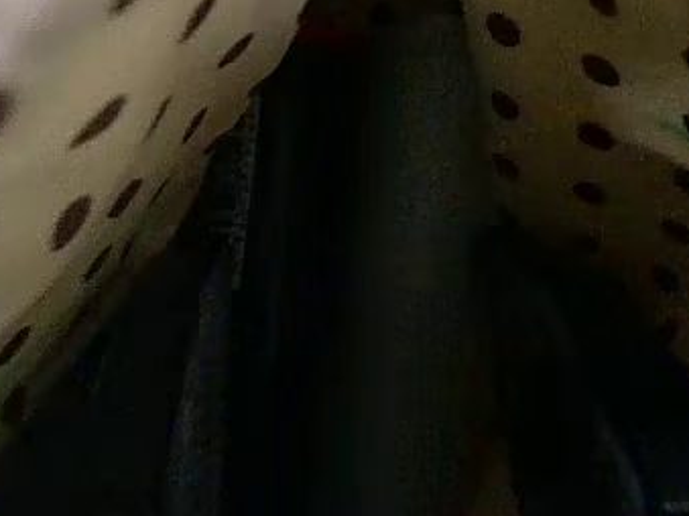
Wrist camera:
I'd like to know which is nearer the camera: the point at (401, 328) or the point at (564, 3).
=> I'd say the point at (564, 3).
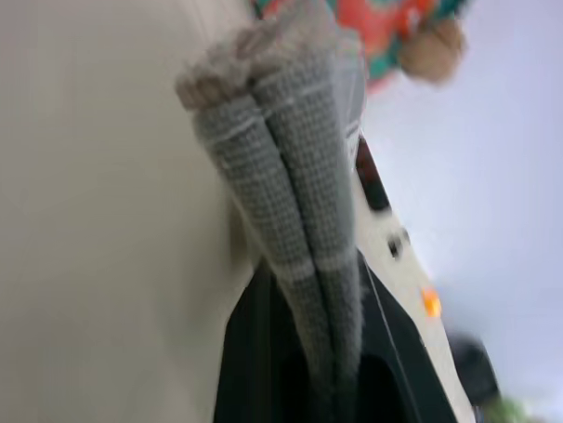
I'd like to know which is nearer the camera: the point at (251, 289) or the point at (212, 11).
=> I'd say the point at (251, 289).
